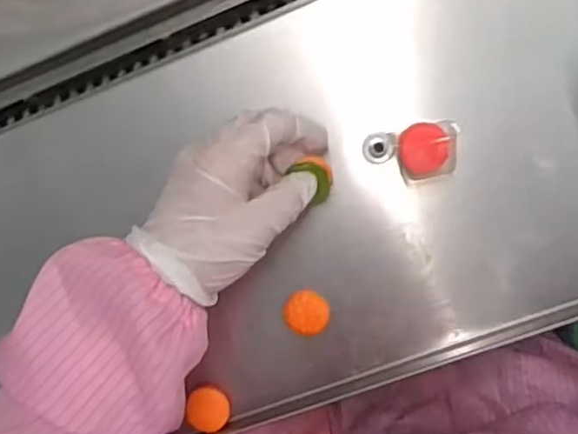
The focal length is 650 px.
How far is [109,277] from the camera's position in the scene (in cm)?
31.0

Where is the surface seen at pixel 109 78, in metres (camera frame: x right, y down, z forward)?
(-0.126, -0.097, 0.456)

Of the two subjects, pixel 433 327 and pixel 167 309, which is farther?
pixel 433 327

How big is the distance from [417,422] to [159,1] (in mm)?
347

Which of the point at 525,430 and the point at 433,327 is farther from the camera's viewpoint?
the point at 433,327

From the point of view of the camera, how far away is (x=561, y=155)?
0.404 metres

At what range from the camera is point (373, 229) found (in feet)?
1.359

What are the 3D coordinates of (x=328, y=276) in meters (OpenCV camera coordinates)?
(0.025, 0.038, 0.411)

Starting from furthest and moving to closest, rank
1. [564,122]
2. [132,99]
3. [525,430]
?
[132,99], [564,122], [525,430]

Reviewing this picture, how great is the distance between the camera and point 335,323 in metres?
0.410

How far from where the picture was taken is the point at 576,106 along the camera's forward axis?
397mm

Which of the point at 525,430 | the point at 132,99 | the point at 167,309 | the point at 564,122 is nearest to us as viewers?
the point at 167,309

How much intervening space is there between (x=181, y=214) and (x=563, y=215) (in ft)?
0.782

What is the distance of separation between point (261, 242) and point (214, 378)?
0.417ft

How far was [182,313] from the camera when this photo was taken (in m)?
0.317

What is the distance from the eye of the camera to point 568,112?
39.9cm

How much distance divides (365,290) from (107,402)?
175 millimetres

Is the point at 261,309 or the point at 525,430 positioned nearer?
the point at 525,430

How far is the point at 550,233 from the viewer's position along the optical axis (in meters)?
0.408

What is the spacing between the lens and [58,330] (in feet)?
1.034

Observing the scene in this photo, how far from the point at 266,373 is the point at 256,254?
4.45 inches

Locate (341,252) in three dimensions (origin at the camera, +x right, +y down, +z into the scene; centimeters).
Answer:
(3.3, 2.3, 41.2)

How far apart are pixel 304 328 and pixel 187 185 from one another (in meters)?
0.127
